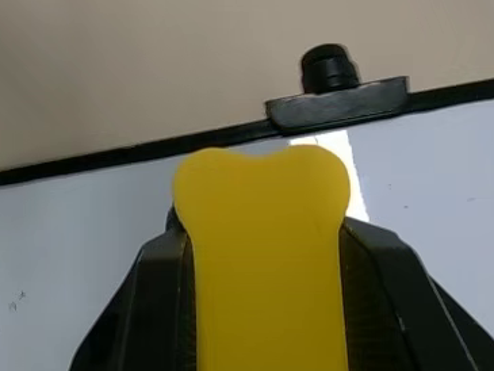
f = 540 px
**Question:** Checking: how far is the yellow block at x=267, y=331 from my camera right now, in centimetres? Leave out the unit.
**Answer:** 8.6

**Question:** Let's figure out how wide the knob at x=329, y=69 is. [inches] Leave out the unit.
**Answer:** 0.4

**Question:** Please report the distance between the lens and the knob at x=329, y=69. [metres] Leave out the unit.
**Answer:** 0.112

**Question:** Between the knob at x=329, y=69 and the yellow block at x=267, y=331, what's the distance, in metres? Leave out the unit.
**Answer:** 0.057

